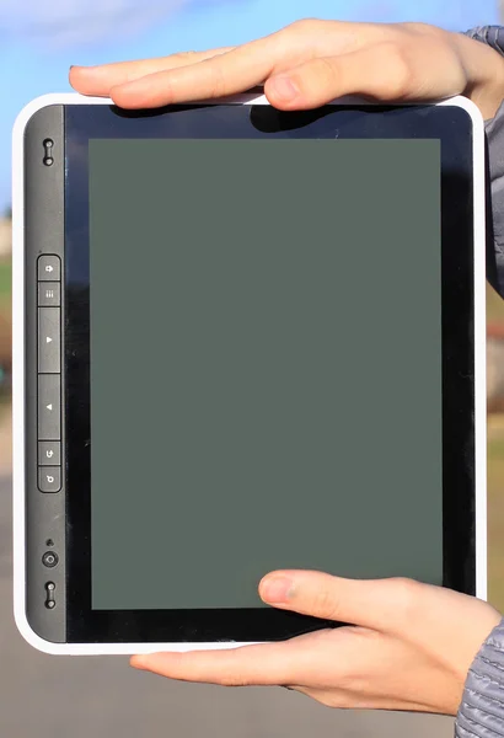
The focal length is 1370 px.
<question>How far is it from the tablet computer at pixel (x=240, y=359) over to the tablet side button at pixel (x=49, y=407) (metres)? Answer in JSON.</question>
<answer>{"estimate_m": 0.088}</answer>
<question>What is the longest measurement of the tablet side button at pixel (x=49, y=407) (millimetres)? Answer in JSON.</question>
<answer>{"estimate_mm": 29}</answer>
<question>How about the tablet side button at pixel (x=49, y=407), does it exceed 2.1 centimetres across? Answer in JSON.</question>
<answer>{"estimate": false}</answer>
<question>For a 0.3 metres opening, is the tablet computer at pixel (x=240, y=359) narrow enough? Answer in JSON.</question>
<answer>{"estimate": true}</answer>
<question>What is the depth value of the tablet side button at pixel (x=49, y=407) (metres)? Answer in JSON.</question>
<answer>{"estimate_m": 0.606}</answer>
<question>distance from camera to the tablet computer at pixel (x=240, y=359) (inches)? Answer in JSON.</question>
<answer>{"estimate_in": 23.2}</answer>
